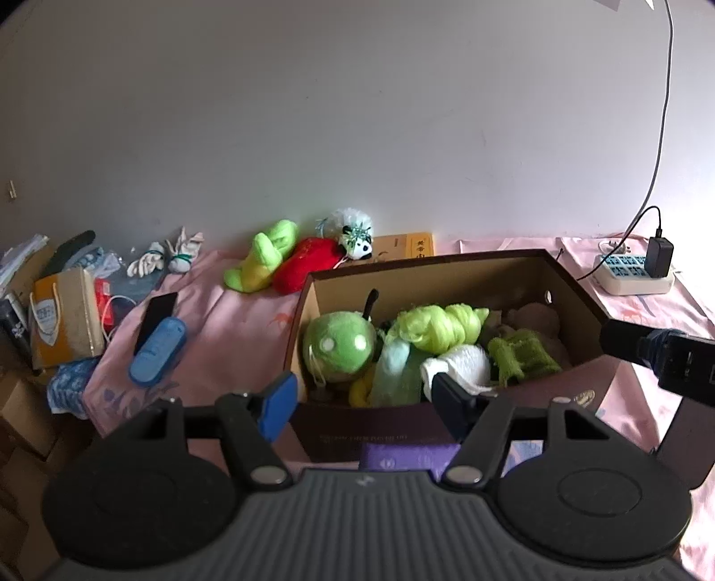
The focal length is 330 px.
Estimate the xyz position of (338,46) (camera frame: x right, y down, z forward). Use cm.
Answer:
(-5.9, -48.2, 50.3)

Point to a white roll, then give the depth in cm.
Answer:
(465,364), 29.9 cm

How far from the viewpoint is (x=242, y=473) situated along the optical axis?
0.199 feet

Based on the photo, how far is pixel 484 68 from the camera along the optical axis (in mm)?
495

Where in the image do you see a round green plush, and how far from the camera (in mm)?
(340,347), 322 mm

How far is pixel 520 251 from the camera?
1.354ft

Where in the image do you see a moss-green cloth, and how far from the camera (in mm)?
(521, 358), 302 mm

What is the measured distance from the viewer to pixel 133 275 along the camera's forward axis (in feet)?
2.263

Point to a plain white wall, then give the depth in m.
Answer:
[358, 112], 0.579 m

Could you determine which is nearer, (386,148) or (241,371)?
(241,371)

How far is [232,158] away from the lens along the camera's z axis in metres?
0.652

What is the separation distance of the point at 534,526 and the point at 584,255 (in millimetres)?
698

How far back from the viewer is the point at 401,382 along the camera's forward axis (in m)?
0.311

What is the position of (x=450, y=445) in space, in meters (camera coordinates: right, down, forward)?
(0.069, 0.125, 0.256)

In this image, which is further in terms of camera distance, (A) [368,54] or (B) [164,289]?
(B) [164,289]

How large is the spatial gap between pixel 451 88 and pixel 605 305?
0.478 metres

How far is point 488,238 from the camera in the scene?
687 millimetres

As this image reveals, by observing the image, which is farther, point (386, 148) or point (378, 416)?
point (386, 148)

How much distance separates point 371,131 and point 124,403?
67.0 cm

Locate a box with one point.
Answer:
(577,286)

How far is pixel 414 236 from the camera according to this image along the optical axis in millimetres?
700

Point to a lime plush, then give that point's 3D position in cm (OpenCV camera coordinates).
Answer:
(264, 259), at (-19.1, -6.9, 58.9)

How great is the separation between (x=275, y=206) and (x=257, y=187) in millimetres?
60
